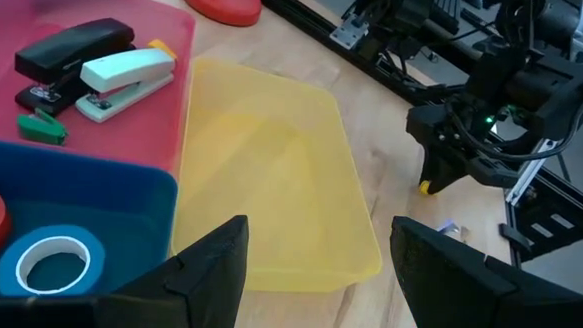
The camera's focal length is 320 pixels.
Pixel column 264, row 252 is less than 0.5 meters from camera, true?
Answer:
yep
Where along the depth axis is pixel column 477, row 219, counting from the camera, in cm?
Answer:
51.4 centimeters, roughly.
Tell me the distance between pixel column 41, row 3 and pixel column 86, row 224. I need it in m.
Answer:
About 0.293 meters apart.
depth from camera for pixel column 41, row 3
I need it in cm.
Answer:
38.1 centimeters.
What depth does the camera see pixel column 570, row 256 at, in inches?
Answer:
Pixel column 570, row 256 sits about 89.1 inches away.
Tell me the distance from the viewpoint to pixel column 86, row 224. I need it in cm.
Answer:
Depth: 27.2 centimeters.
